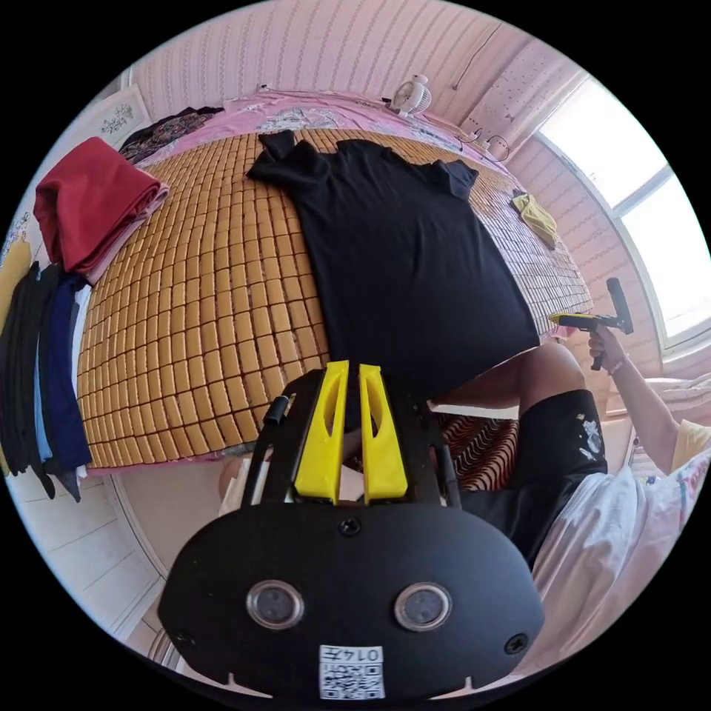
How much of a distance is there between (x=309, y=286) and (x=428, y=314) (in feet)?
0.60

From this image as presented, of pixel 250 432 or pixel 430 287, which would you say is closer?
pixel 250 432

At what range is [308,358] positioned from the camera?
26.1cm

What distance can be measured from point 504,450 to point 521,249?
57.0 centimetres

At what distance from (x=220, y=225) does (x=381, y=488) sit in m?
0.43

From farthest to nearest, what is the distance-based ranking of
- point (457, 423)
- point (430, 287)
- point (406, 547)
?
point (457, 423) → point (430, 287) → point (406, 547)

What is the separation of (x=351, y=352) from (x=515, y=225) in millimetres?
732

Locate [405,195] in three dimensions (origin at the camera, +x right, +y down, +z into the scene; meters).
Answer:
(0.100, -0.366, 0.368)

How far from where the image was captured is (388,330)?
0.950ft

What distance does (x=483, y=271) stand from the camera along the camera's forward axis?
1.189 feet

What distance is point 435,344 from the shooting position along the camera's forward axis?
0.30 m

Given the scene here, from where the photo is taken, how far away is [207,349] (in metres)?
0.23

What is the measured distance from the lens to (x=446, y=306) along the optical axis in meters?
0.32

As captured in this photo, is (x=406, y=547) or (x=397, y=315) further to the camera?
(x=397, y=315)

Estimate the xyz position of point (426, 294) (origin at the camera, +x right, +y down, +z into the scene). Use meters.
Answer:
(0.108, -0.109, 0.317)

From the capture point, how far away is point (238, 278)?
26.0 centimetres

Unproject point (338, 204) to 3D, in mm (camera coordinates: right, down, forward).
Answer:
(-41, -293, 322)

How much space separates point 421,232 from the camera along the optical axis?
348mm

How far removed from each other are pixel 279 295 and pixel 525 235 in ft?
2.60

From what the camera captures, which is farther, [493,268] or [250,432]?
[493,268]

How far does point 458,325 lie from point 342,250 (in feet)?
0.73

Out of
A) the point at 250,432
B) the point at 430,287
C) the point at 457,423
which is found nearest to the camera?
the point at 250,432

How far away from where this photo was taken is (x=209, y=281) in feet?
0.82
